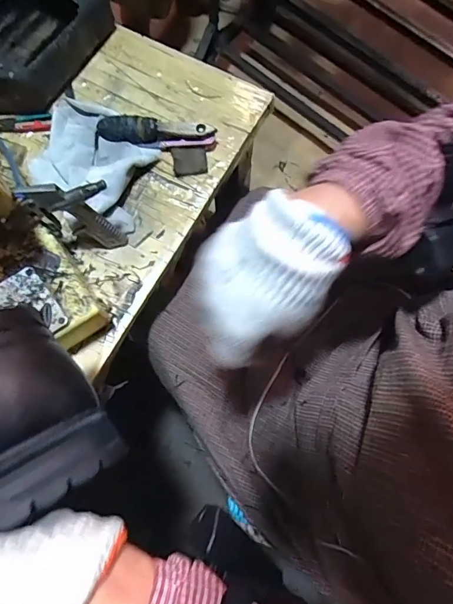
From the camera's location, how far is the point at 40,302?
1.286 feet

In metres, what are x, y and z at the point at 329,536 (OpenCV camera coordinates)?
(0.094, 0.213, 0.372)

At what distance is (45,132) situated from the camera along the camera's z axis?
0.525 meters

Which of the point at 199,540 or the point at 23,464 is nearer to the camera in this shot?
the point at 23,464

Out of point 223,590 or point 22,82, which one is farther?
point 22,82

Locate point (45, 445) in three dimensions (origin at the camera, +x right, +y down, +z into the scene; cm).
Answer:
(-10.7, 8.5, 24.0)

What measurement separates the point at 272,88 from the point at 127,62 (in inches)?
24.71

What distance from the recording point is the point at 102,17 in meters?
0.548

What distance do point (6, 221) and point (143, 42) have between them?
0.337 metres

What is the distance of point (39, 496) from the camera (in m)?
0.227

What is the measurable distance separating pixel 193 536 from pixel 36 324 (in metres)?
0.744

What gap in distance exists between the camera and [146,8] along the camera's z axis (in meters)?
1.100

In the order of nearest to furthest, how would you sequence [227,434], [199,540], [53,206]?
[53,206] < [227,434] < [199,540]

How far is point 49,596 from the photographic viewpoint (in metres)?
0.190

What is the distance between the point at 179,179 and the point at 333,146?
768mm

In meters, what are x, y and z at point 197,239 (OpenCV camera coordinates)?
(-0.059, -0.127, 0.833)

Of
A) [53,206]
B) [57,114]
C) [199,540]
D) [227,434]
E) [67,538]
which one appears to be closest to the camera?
[67,538]

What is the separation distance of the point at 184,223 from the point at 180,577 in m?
0.364

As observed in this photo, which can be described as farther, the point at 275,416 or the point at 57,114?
the point at 57,114

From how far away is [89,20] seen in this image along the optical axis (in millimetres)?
527

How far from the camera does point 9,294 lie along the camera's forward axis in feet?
1.267

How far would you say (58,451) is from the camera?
24.3cm

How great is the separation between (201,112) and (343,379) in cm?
38.6
